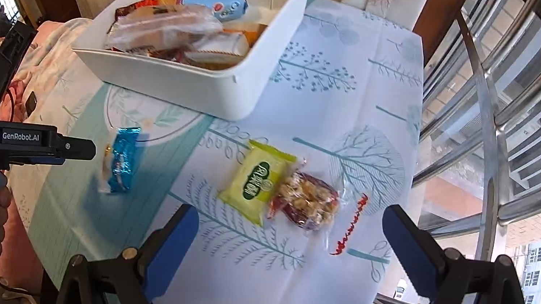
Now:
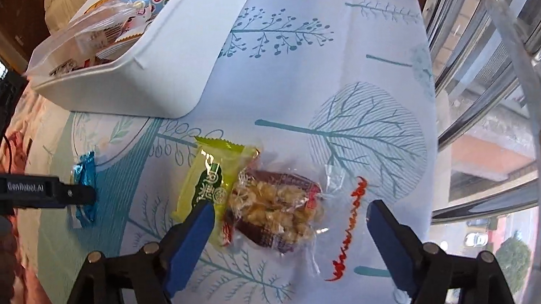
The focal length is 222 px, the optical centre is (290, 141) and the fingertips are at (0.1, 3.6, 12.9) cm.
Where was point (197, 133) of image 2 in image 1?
[246, 136]
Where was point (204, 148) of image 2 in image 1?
[257, 150]
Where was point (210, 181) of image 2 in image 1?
[260, 174]
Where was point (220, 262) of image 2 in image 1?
[252, 235]
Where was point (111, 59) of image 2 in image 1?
[200, 63]
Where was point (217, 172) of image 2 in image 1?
[266, 168]
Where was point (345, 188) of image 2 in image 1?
[348, 194]
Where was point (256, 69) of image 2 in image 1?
[296, 98]
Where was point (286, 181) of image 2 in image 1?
[320, 184]
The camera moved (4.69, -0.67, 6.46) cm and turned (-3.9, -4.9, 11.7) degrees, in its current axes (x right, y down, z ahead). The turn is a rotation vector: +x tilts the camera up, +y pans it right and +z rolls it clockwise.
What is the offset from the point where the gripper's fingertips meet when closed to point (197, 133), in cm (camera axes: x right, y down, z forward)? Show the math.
Match in image 1: (246, 136)
Lens distortion: too large to triangulate
Depth: about 16.8 cm
Right of the camera: about -7.5 cm
Down from the camera: about -0.6 cm
From the fingertips = (right, down, depth) - fingertips = (-7.5, -0.6, 16.8) - (0.1, 3.6, 12.9) = (-7.6, -4.2, 3.9) cm
Between the fingers? no
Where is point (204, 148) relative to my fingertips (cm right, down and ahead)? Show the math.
Match in image 1: (257, 150)
Lens distortion: small
With the camera's turn undone = (257, 150) rotated by (3.9, 4.9, -11.7) degrees = (277, 139)
Disparity in x = 277 - 204 = 73 px
Pixels from centre = 277 - 290 = -13 px
Depth = (focal length * move right - pixels from centre * move ahead) / disparity = (222 * 4.69 - (-13) * 6.46) / 73 = (1041.18 - (-83.98)) / 73 = 1125.16 / 73 = 15.4 cm
Right of the camera: about -6.2 cm
Down from the camera: about 0.6 cm
From the fingertips = (right, down, depth) - fingertips = (-6.2, 0.6, 15.4) - (0.1, 3.6, 12.9) = (-6.3, -3.0, 2.5) cm
Between the fingers? no
